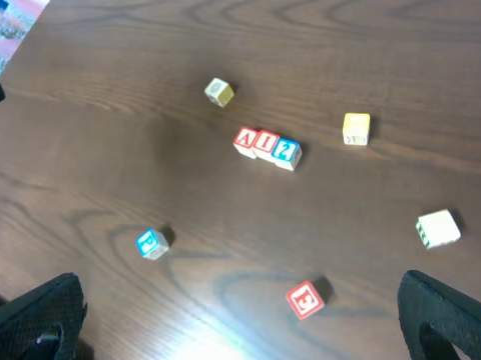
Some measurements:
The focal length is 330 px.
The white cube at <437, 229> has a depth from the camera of 0.339 metres.
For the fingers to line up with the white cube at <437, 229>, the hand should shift 0.211 metres right.
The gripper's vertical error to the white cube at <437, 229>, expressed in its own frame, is 0.118 metres down.
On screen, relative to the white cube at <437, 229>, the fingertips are lower.
